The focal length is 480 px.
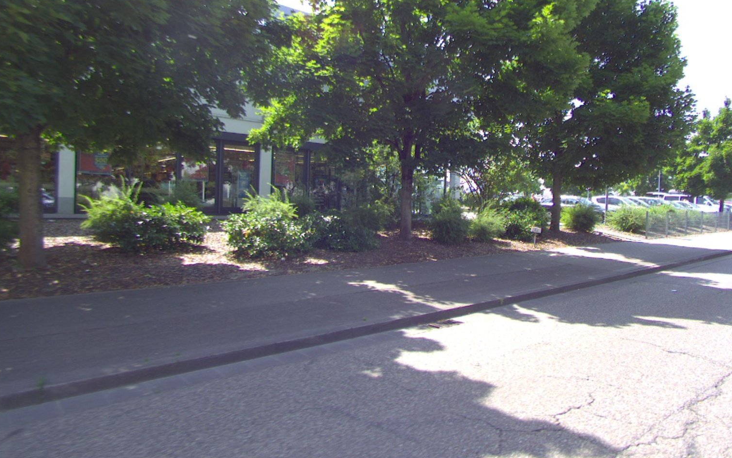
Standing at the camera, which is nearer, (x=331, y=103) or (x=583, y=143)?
(x=331, y=103)

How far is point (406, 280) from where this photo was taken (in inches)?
332

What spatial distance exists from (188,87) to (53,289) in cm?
325

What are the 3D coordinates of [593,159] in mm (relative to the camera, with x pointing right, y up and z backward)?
(7956, 2354, -16549)

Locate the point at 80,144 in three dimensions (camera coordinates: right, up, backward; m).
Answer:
(-6.12, 1.76, -10.33)

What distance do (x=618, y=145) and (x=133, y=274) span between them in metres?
14.2

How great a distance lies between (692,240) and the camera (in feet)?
61.0

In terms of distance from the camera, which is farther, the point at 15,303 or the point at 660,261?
the point at 660,261

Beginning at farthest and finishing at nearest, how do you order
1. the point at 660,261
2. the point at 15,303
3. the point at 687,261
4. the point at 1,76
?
the point at 687,261, the point at 660,261, the point at 15,303, the point at 1,76

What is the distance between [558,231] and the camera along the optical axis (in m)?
17.5

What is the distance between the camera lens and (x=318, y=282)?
785 centimetres

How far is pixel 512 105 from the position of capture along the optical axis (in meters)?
10.4

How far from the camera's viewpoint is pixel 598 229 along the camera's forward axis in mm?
19707

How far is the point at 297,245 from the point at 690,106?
1230 centimetres

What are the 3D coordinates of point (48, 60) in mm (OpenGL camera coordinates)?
(-3542, 1809, -5346)

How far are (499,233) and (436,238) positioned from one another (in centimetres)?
325

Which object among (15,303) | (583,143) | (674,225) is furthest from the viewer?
(674,225)

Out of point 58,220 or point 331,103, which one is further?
point 58,220

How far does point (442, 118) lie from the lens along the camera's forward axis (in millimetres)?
10866

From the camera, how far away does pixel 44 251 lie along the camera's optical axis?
9.20m

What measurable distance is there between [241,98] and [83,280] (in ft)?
16.8

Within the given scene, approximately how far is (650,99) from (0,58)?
1611 cm

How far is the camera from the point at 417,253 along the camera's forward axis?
452 inches
